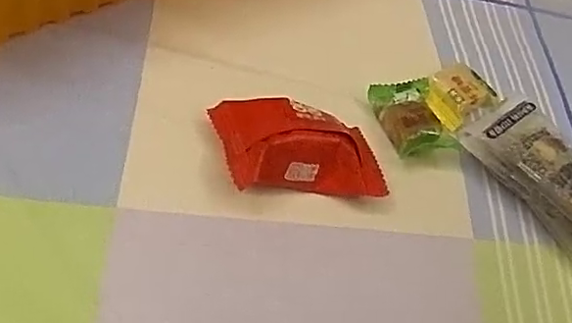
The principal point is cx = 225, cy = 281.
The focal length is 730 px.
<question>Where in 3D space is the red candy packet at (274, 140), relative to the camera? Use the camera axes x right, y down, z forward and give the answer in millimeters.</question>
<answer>(28, -39, 275)</answer>
